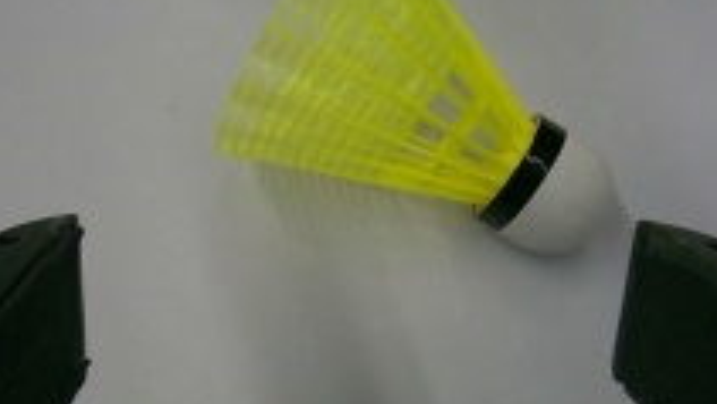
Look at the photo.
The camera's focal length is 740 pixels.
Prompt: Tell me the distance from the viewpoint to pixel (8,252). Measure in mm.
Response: 81 mm

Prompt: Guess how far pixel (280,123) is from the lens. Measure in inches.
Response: 5.9 in

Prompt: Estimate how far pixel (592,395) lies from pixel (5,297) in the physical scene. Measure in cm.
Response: 12.7 cm

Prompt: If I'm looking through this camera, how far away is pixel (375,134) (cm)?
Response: 15.2 cm

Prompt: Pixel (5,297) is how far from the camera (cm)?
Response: 7.2 cm

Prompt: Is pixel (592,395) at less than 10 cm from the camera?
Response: Nope

